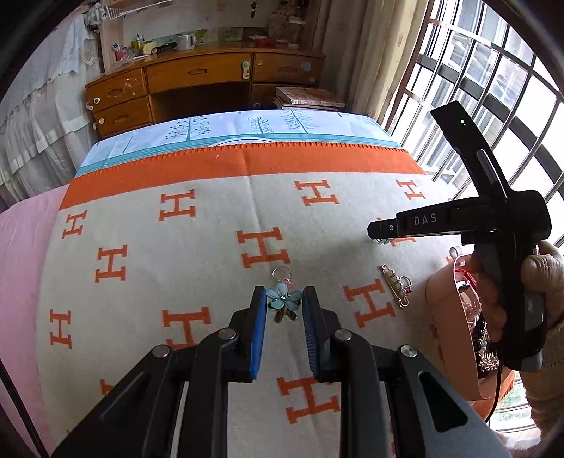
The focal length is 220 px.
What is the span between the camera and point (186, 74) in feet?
2.286

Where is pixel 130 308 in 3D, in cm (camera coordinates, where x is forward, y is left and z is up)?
(16.5, 14.6, -6.7)

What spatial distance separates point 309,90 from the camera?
0.782m

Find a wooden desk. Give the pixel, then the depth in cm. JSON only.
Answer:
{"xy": [197, 81], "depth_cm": 74.2}

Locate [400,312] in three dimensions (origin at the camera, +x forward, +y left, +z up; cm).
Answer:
(19.4, -12.7, -7.8)

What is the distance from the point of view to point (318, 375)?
66mm

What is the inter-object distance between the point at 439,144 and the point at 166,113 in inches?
53.01

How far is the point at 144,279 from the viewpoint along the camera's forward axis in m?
0.184

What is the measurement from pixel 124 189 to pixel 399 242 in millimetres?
376

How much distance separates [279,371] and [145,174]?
0.988 ft

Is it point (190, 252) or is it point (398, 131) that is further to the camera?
point (398, 131)

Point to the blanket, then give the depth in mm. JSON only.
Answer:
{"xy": [212, 254], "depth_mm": 208}

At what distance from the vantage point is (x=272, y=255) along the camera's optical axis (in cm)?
21.5

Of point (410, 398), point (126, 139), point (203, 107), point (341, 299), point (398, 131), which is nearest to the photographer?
point (410, 398)

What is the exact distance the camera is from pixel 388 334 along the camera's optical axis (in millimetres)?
180

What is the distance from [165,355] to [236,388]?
0.115m

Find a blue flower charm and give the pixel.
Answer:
(283,298)

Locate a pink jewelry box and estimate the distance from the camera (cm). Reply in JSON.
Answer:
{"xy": [455, 338], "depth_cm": 15.3}

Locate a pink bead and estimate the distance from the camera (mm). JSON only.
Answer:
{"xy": [281, 273], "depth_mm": 206}

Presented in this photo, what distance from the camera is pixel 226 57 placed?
0.680 metres

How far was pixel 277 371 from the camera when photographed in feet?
0.513

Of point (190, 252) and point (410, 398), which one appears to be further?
point (190, 252)
